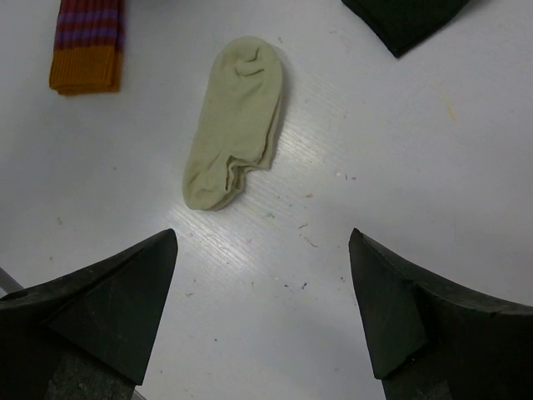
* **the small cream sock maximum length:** 16 cm.
